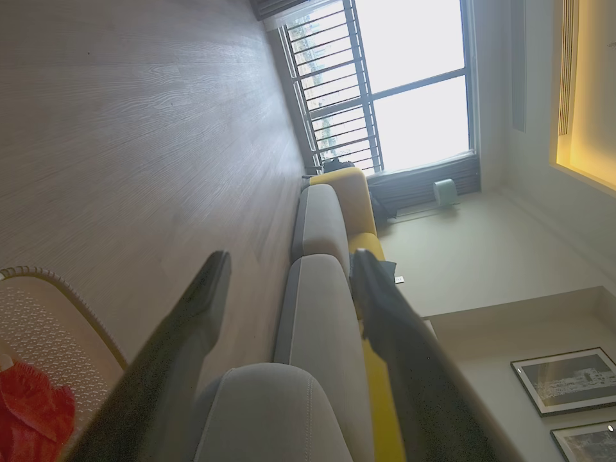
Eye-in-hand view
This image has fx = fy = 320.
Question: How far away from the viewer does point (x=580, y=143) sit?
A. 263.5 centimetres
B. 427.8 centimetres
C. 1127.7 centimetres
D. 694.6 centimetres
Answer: A. 263.5 centimetres

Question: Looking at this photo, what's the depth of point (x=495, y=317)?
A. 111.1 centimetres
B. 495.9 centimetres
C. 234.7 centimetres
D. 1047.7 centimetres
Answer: C. 234.7 centimetres

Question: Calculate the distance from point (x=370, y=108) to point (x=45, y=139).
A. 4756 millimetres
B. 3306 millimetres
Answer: B. 3306 millimetres

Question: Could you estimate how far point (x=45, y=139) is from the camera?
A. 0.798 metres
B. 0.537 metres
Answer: B. 0.537 metres

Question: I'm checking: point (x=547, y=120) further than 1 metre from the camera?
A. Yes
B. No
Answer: A. Yes

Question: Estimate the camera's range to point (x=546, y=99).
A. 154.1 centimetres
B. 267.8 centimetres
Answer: B. 267.8 centimetres

